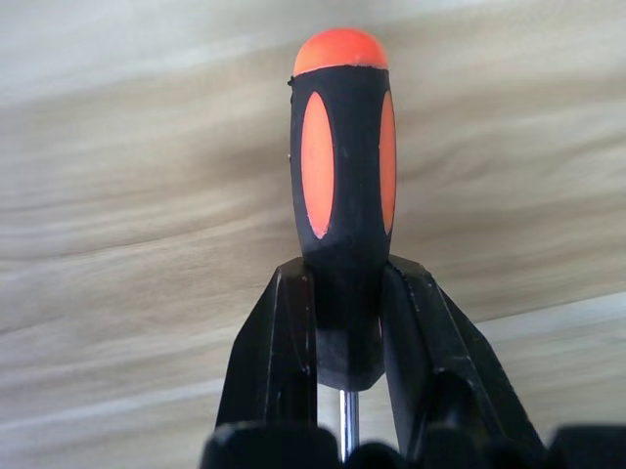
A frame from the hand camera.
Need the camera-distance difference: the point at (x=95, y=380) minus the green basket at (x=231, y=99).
This image doesn't seem to have a green basket in it.
The point at (x=129, y=67): more than 3 inches from the lens or not?
yes
As seen in the photo, which lies farther from the camera: the point at (x=355, y=249) or the point at (x=238, y=174)?
The point at (x=238, y=174) lies farther out.
What's the camera's distance to the screwdriver?
I'd say 3.3 inches.
